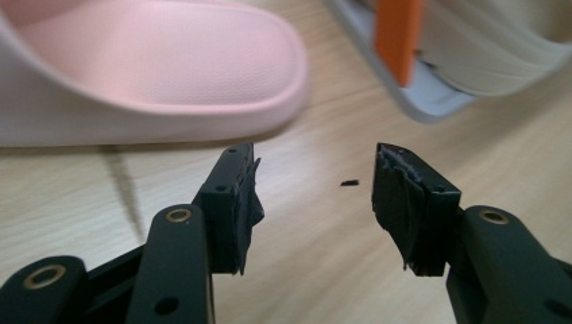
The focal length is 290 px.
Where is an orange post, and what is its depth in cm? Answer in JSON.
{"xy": [398, 23], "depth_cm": 18.4}
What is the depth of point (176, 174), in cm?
16.3
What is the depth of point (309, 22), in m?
0.224
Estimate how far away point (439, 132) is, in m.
0.213
